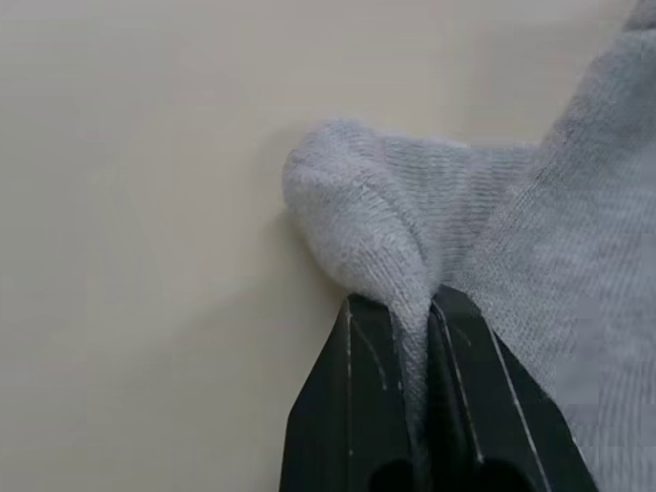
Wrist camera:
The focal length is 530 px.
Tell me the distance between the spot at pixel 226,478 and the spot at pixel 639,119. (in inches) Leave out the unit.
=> 3.8
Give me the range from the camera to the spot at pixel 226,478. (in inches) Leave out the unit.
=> 3.2
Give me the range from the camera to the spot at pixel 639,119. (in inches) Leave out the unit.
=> 3.8
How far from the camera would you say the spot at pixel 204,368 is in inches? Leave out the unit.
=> 3.4
